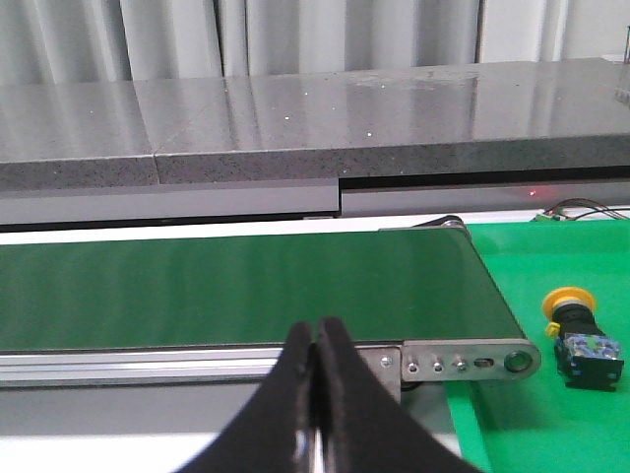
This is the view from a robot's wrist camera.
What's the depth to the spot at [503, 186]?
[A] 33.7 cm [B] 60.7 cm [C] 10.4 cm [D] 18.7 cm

[B]

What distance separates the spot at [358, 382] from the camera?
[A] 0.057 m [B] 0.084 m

[B]

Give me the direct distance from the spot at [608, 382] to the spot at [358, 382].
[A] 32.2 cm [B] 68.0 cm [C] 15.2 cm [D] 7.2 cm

[A]

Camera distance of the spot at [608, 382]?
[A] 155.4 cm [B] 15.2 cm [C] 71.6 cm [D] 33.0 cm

[D]

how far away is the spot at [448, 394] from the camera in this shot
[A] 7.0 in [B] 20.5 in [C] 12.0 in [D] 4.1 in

[C]

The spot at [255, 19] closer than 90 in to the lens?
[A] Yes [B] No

[A]

